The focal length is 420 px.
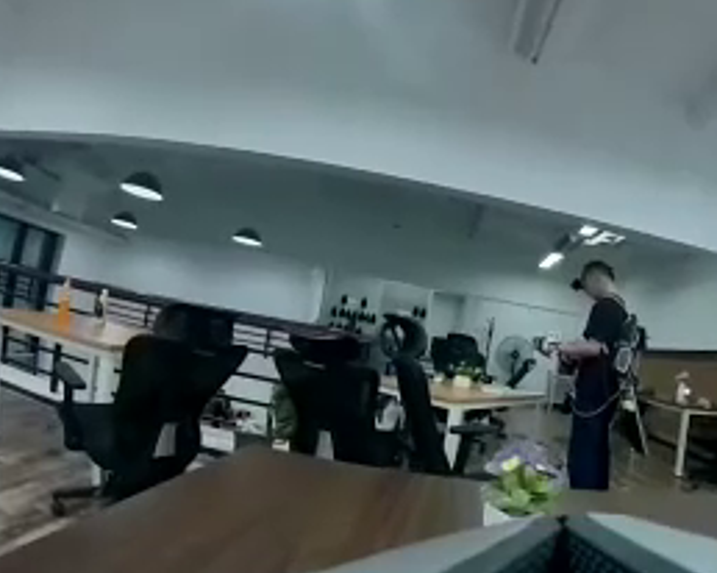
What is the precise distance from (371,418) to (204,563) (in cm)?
145.2

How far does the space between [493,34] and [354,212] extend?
246.4 centimetres

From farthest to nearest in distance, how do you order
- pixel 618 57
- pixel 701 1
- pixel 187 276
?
pixel 187 276 → pixel 618 57 → pixel 701 1

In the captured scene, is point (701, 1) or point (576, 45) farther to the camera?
point (576, 45)

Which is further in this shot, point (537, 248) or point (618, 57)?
point (537, 248)

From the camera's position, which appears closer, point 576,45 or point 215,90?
point 576,45

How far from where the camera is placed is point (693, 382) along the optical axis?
3550mm

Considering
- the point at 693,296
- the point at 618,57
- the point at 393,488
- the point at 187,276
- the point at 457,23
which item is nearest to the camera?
the point at 393,488

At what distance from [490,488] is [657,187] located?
3103 mm

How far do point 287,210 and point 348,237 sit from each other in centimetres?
78.6

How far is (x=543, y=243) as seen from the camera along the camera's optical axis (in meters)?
4.528

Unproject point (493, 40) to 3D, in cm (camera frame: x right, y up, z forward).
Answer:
(89.9, 195.3, 292.4)

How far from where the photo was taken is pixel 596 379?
2.046 metres

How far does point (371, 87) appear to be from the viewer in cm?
308.2

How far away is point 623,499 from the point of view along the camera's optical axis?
68.6 cm

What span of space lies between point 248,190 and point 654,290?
5.420 meters

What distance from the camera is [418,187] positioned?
3.061m

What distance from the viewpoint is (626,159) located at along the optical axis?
265.4 centimetres

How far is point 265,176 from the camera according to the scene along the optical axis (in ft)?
16.685

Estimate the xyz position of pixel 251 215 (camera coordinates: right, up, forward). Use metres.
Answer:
(-1.259, 0.811, 5.196)

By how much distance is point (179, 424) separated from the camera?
1.746m

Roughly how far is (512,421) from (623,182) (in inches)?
135.98

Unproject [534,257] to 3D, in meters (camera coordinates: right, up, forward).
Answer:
(1.986, 0.357, 4.524)
